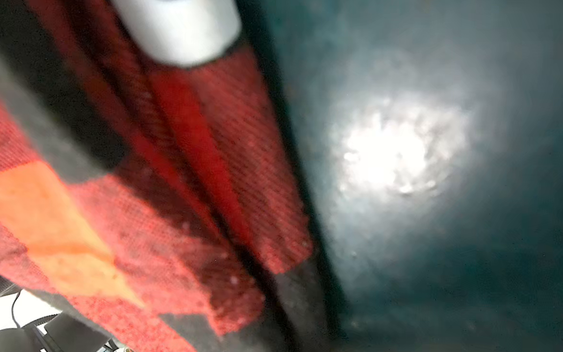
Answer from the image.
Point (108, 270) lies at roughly 7.0 centimetres from the camera.
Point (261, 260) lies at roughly 6.2 centimetres from the camera.
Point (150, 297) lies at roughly 6.8 centimetres from the camera.
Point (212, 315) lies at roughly 6.4 centimetres from the camera.
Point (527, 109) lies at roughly 3.5 centimetres from the camera.
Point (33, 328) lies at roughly 34.2 centimetres from the camera.
